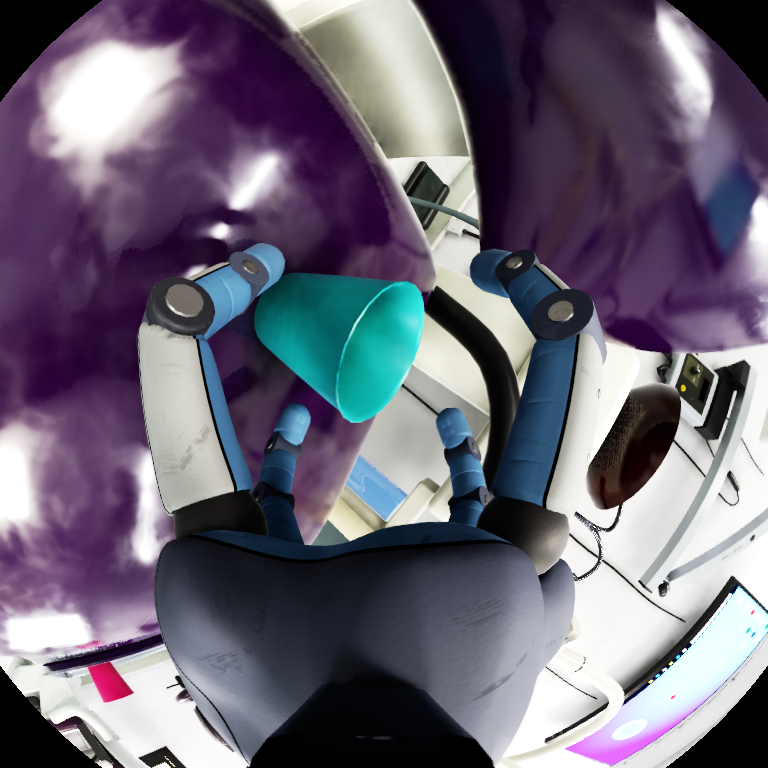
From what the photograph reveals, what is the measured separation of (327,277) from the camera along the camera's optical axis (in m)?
0.130

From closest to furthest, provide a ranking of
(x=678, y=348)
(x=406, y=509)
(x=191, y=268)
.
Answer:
1. (x=191, y=268)
2. (x=678, y=348)
3. (x=406, y=509)

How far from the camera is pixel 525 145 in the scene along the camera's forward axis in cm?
10.6

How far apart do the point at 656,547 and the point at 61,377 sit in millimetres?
1139

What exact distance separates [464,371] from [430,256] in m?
0.243

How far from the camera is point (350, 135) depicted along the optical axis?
12.2cm

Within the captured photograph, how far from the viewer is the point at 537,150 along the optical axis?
0.105m

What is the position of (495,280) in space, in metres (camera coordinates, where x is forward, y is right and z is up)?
(0.093, 0.040, 0.037)

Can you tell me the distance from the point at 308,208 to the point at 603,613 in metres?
1.138

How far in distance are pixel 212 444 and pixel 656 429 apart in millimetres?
498

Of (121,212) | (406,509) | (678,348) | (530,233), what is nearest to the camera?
(121,212)

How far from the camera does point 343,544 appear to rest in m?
0.038

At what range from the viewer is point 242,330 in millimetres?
140

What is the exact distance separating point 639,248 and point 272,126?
234 mm

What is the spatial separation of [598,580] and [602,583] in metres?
0.021

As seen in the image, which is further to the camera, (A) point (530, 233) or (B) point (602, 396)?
(B) point (602, 396)

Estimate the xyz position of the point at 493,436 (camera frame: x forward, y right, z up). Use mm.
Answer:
(317, 129, -62)

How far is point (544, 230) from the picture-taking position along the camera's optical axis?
0.533 feet

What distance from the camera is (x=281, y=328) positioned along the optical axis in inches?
4.98

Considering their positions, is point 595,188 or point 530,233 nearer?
point 595,188

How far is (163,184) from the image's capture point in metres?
0.069

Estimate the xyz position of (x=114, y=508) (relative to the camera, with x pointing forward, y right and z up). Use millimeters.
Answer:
(96, -147, -68)

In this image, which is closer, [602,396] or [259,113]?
[259,113]
